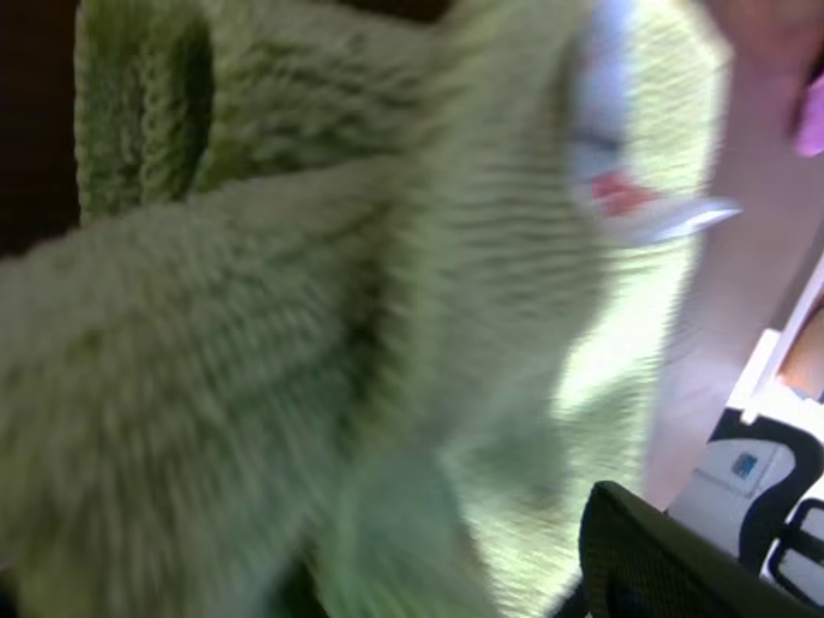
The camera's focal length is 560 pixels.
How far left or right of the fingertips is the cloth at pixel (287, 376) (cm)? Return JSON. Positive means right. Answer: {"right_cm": -1.0}
